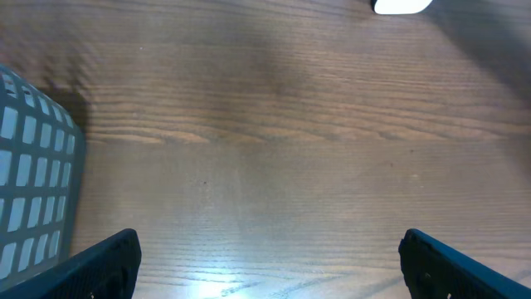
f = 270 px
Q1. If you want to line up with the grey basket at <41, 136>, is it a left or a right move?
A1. left

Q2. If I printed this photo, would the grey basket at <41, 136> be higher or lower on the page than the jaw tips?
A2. higher

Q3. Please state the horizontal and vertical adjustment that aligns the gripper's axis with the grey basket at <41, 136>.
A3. left: 8.3 inches; down: 1.0 inches

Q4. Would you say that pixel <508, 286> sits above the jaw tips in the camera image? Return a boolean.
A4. false

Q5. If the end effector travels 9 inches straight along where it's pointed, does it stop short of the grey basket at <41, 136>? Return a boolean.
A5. false

